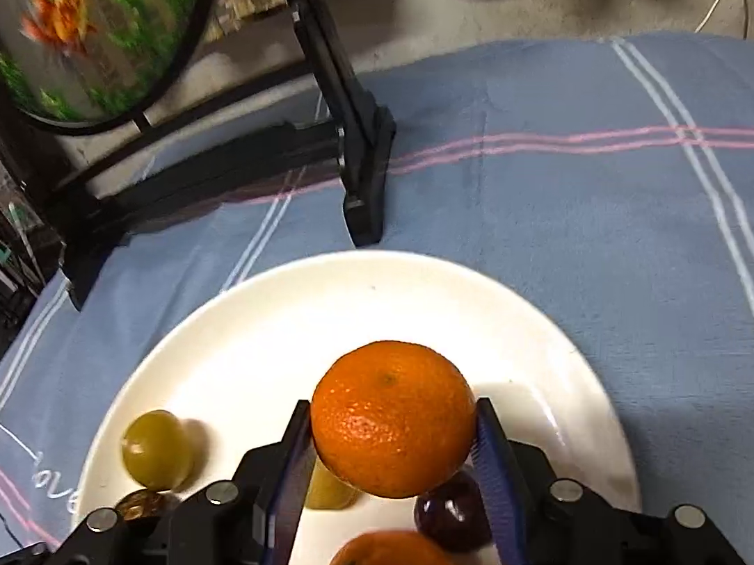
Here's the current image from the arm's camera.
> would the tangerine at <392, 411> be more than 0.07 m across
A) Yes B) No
B
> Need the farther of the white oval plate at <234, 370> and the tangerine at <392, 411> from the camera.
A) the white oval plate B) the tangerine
A
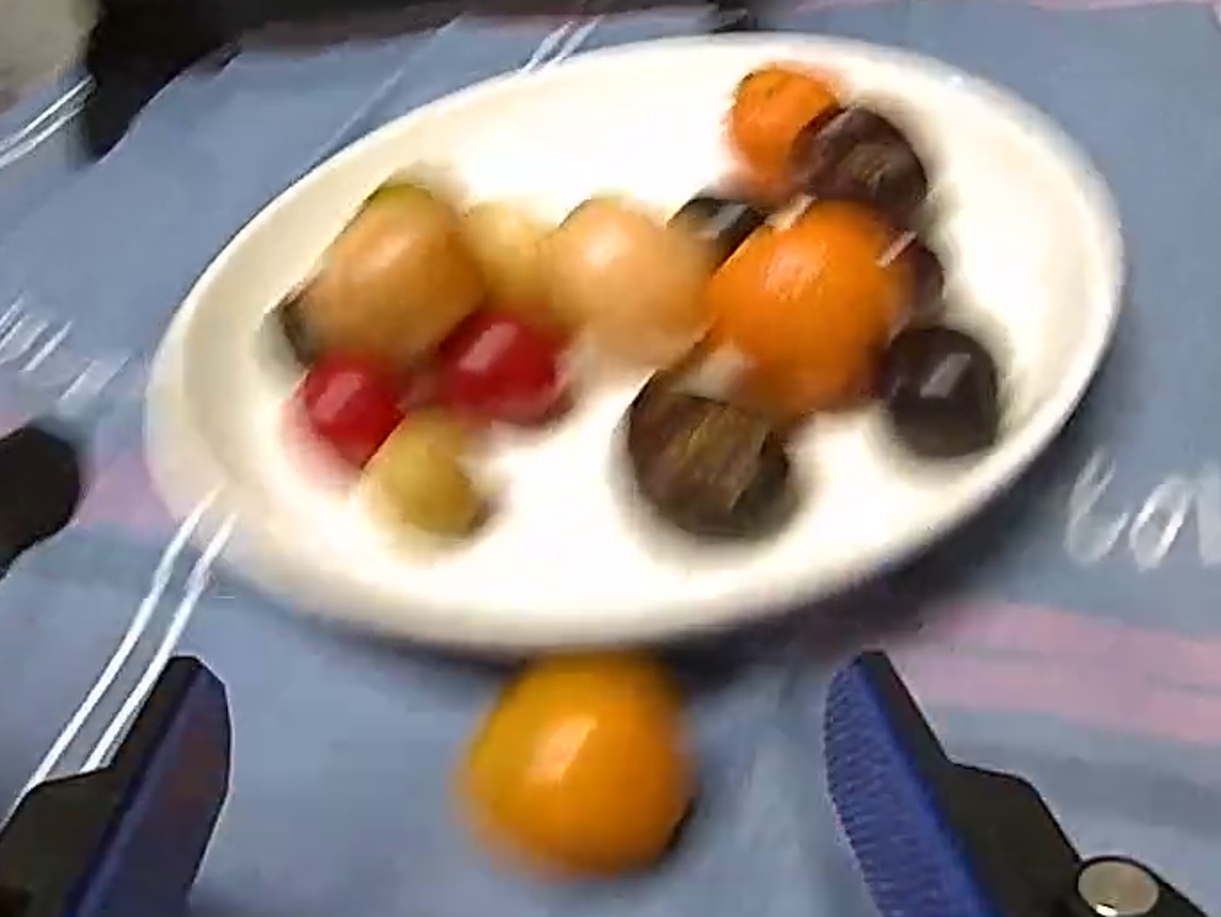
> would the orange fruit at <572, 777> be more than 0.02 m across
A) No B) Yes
B
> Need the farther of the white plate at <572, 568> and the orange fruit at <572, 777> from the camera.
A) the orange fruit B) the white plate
B
